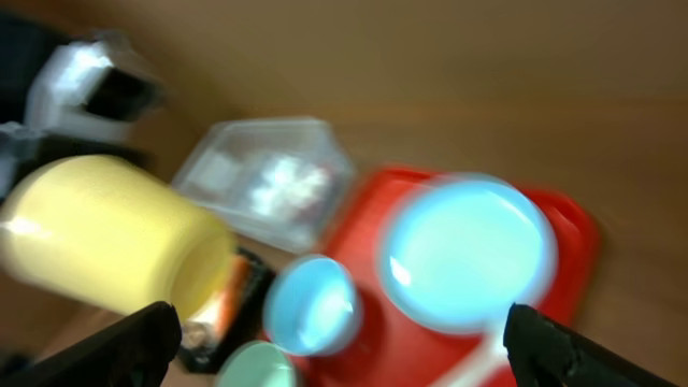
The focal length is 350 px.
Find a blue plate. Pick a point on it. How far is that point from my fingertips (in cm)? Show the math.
Where the fingertips would meet: at (339, 320), depth ≈ 9.5 cm
Blue plate: at (467, 259), depth ≈ 39.2 cm
Ahead = object depth − fingertip depth = 39.2 − 9.5 = 29.7 cm
Right of the fingertips ≈ 14.2 cm
Down from the fingertips ≈ 4.1 cm
Total distance = √(ahead² + right² + down²) = √(29.7² + 14.2² + 4.1²) = 33.2 cm
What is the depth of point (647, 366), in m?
0.269
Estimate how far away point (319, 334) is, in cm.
43.4
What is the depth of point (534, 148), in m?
0.432
